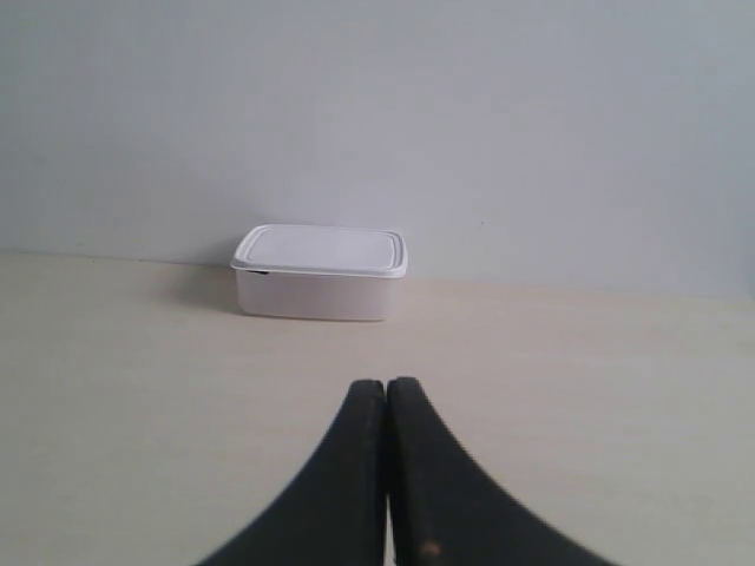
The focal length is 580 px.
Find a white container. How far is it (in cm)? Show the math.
Pixel: (297, 271)
Opposite edges: (233, 267), (403, 277)
Apparent size = sqrt((403 - 233)^2 + (277 - 267)^2) = 170 px
Real size ≈ 17.7 cm
Depth = focal length * real size / apparent size = 580 * 17.7 / 170 = 60.4 cm
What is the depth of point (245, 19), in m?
0.626
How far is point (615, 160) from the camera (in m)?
0.670
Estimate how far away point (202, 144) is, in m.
0.689
